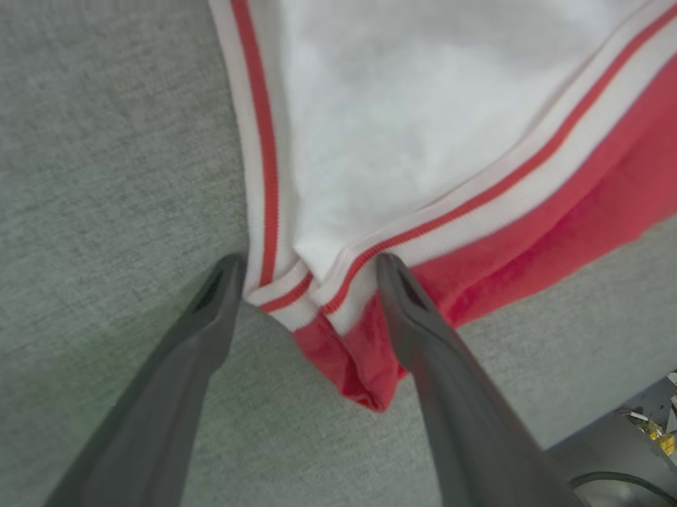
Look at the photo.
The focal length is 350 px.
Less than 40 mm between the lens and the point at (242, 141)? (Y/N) N
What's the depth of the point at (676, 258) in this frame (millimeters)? Roughly 133 mm
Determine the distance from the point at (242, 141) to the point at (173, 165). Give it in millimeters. Roughly 16 mm
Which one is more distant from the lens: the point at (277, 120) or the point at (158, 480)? The point at (277, 120)
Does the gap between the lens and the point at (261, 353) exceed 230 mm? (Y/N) N
